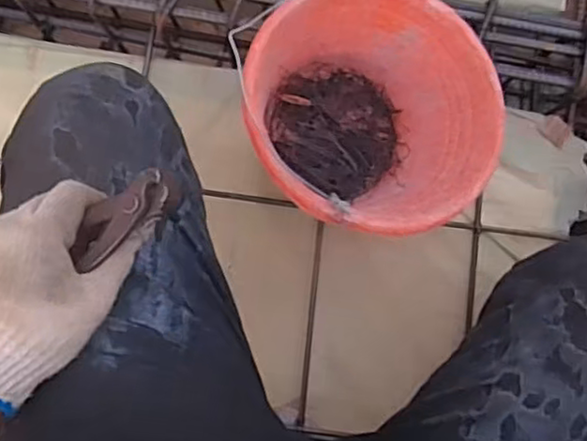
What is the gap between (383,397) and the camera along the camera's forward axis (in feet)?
2.416

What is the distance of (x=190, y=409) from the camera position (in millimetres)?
463

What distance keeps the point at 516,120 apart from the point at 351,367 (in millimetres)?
343

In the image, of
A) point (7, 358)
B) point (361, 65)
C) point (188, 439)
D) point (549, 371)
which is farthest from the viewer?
point (361, 65)

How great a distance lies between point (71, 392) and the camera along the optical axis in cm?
44.4

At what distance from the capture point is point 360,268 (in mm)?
751

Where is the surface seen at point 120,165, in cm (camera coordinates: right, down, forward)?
(-13.1, -4.2, 49.7)

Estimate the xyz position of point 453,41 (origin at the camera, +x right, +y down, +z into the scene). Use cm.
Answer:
(15.4, -17.2, 61.9)

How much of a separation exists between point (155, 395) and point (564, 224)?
0.527m

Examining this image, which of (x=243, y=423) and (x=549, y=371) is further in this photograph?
(x=549, y=371)

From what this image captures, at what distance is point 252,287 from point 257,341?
0.058m

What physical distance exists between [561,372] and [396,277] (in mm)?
233

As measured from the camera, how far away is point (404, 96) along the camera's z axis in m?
0.715

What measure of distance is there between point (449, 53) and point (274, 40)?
17.7cm

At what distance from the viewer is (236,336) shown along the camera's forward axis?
1.716 feet

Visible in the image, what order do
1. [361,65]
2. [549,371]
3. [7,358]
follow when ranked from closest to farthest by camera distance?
[7,358] < [549,371] < [361,65]

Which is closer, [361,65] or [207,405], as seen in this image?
[207,405]

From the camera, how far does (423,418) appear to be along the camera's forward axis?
0.547m

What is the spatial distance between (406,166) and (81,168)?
1.188 ft

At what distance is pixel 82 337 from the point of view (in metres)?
0.436

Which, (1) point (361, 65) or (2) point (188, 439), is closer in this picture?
(2) point (188, 439)

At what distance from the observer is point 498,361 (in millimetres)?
564

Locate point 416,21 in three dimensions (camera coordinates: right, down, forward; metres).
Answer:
(0.119, -0.192, 0.619)
